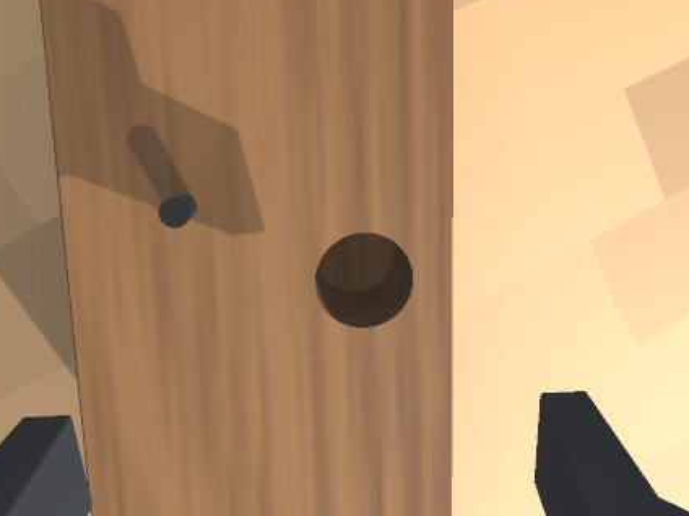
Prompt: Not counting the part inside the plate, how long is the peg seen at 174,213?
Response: about 0.8 centimeters

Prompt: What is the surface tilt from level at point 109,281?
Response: about 0 deg

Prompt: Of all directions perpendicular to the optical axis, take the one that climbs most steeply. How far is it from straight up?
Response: about 77 deg

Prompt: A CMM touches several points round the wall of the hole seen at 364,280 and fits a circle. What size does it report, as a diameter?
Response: about 2.1 centimeters

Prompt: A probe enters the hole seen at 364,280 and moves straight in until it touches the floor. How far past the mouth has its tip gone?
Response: about 3.0 centimeters

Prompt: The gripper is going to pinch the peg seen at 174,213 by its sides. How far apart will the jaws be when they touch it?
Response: about 0.6 centimeters

